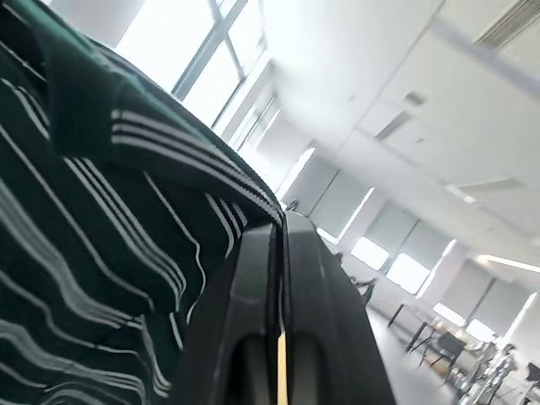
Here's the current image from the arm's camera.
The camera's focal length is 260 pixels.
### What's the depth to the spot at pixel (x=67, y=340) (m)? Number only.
0.151

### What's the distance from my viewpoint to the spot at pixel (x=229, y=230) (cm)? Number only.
9.5

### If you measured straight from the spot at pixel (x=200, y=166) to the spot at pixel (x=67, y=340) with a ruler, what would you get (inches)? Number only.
6.0

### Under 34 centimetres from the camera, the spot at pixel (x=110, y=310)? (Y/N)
Y

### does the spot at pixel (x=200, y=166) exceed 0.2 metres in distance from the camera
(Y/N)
N

